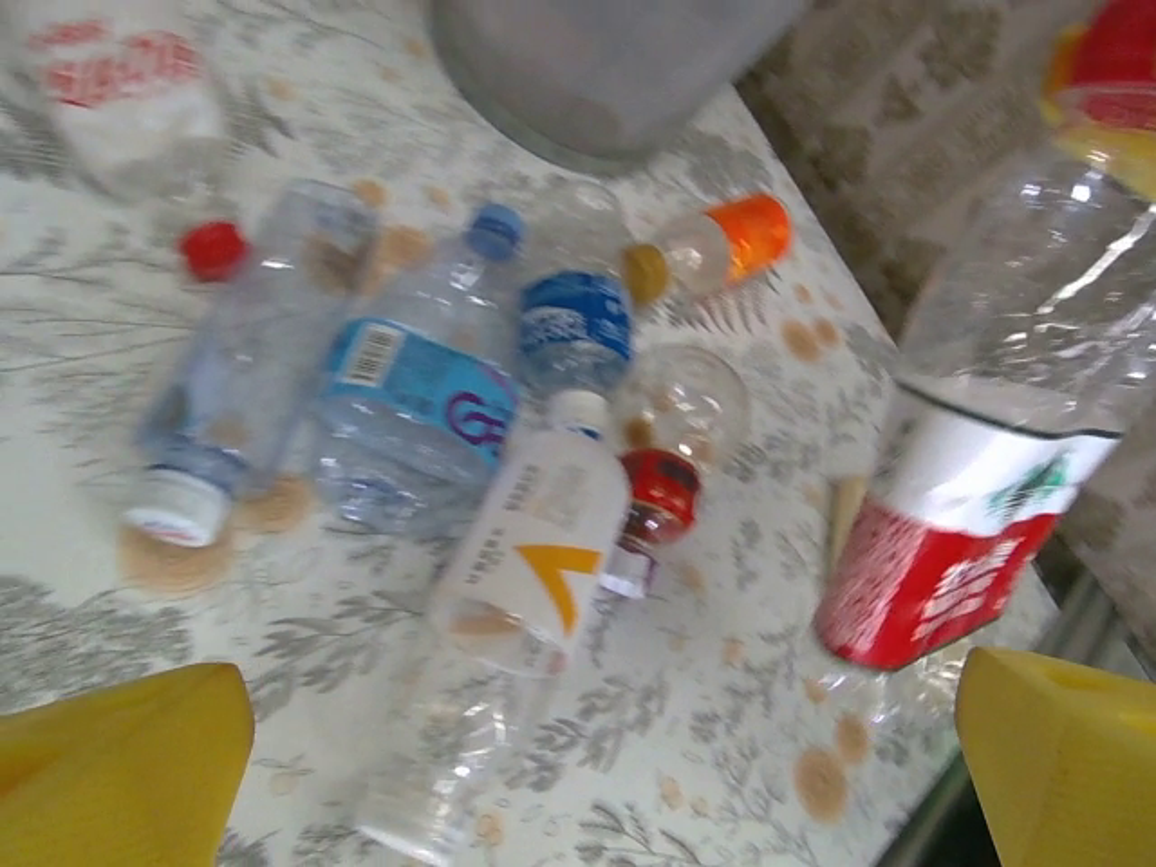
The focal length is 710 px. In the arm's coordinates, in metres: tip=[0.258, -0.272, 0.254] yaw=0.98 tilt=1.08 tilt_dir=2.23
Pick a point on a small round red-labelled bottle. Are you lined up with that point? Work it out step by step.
Small round red-labelled bottle: at (683, 405)
Going straight down, the gripper lands at: (285, 795)
Gap right in the image ≈ 0.165 m
Gap up in the image ≈ 0.199 m
Image right, in the arm's axes = (cos(yaw), sin(yaw)) = (cos(0.98), sin(0.98)) = (0.557, 0.830)
Image up, in the arm's axes = (-sin(yaw), cos(yaw)) = (-0.830, 0.557)
Move = gap right * image right + gap up * image up = 0.165 * (0.557, 0.830) + 0.199 * (-0.830, 0.557) = (-0.073, 0.248) m
New position = tip + move = (0.258, -0.272) + (-0.073, 0.248) = (0.185, -0.024) m
Length of the move = sqrt((-0.073)^2 + 0.248^2) = 0.259 m
Lined up (within 0.02 m)? 0.259 >= 0.02, so no
